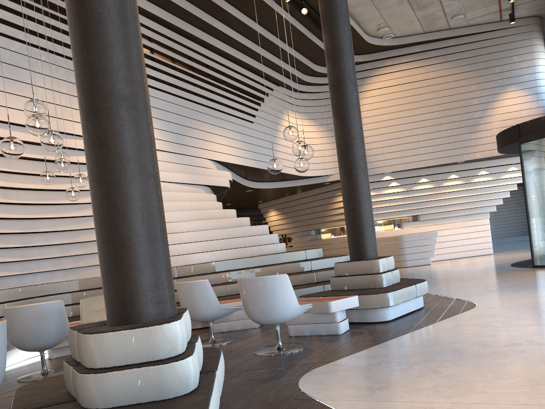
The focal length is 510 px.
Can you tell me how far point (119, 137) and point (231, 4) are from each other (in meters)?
8.37

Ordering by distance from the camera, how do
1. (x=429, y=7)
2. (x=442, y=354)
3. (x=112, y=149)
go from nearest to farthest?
(x=112, y=149), (x=442, y=354), (x=429, y=7)

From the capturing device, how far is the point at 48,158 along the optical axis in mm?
6719

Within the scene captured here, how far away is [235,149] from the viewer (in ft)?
36.1

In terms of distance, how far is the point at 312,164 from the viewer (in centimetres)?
1452

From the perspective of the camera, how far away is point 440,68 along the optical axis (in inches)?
557

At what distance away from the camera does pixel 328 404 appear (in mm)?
3042

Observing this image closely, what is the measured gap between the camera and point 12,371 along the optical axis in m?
5.50

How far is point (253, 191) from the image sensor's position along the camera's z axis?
1472 centimetres

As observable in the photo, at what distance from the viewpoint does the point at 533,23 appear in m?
13.7

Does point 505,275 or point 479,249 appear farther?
point 479,249

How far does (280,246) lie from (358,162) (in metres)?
2.72

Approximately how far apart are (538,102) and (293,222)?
8.15 m

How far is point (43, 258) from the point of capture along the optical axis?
7.03 metres

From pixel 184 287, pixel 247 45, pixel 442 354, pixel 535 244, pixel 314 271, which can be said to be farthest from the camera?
pixel 247 45

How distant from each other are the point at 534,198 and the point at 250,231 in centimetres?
543

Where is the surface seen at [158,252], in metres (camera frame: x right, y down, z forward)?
(-0.60, 0.25, 2.66)

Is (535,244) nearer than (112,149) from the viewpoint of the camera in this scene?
No

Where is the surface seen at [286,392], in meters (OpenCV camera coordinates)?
(0.10, 1.31, 3.43)

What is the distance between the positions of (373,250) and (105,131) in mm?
4576

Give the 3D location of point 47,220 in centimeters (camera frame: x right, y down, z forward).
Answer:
(-311, 22, 700)

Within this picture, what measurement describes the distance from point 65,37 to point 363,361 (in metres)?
5.96

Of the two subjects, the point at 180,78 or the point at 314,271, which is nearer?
the point at 314,271
